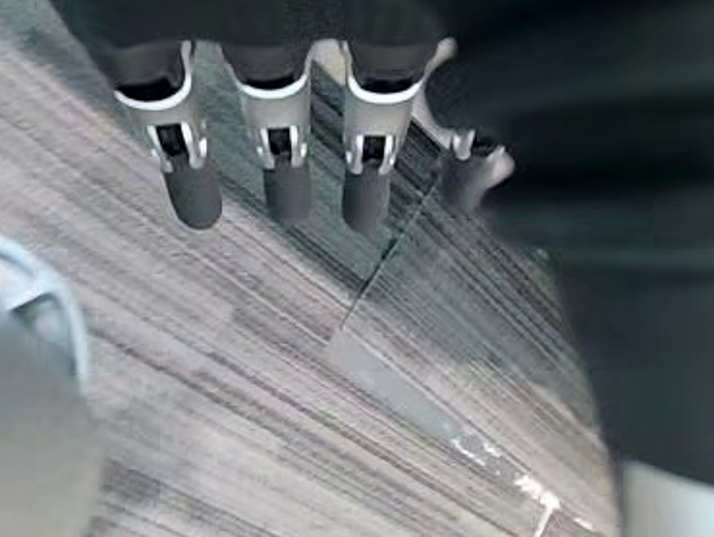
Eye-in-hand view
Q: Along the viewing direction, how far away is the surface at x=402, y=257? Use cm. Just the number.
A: 62.9
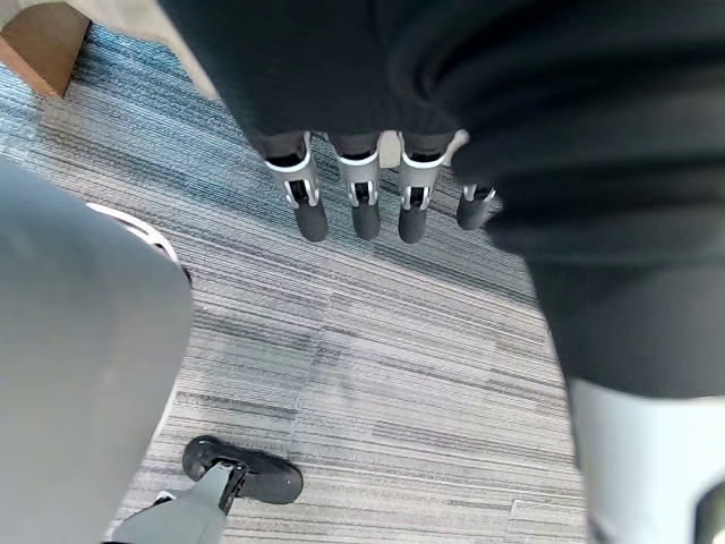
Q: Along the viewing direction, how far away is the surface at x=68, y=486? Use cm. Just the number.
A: 9.7
